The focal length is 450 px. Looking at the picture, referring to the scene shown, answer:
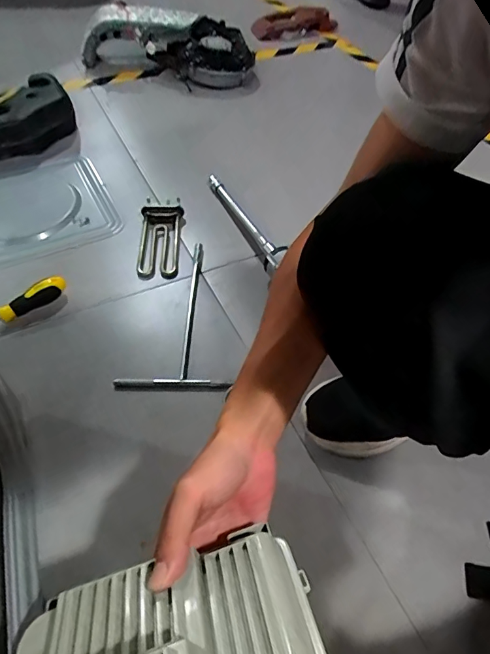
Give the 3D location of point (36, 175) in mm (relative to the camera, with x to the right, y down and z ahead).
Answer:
(-424, -308, 919)

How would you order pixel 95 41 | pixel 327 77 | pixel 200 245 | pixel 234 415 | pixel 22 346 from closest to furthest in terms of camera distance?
pixel 234 415, pixel 22 346, pixel 200 245, pixel 95 41, pixel 327 77

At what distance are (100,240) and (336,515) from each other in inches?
23.02

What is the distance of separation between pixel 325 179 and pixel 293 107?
0.220 m

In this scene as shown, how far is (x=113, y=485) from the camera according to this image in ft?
1.773

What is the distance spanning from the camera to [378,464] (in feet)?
1.798

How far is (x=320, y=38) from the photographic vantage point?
136.2 cm

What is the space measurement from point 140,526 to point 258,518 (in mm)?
228

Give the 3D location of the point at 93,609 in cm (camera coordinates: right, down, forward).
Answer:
(-9.2, 17.1, 27.6)

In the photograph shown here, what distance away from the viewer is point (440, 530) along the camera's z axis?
1.676 ft

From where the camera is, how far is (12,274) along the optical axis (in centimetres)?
74.5

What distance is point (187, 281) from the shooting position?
0.735m

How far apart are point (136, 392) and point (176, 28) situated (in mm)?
1040

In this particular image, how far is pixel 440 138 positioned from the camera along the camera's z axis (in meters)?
0.293

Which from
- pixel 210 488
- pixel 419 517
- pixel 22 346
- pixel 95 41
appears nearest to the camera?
pixel 210 488

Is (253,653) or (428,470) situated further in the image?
(428,470)

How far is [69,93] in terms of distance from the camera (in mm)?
1057

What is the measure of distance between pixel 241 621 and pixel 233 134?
43.28 inches

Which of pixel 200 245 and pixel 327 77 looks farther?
pixel 327 77

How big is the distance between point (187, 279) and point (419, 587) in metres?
0.519

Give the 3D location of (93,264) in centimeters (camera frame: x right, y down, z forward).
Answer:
(-25.2, -10.3, 75.0)

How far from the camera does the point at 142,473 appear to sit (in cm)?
54.3

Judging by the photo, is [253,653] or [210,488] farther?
[210,488]
